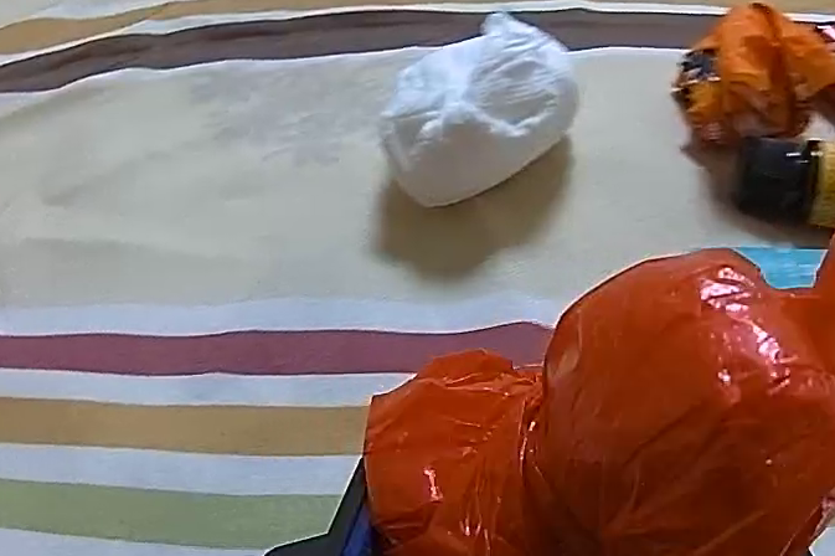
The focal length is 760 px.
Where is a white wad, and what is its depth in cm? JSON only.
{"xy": [480, 109], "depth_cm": 17.4}
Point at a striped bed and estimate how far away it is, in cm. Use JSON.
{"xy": [27, 225], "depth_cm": 19.0}
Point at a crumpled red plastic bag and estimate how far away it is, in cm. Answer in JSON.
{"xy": [623, 461], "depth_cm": 7.4}
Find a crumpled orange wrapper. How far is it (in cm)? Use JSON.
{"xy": [741, 76], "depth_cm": 18.6}
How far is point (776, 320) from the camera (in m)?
0.073
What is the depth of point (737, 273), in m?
0.079
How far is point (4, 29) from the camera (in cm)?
27.4
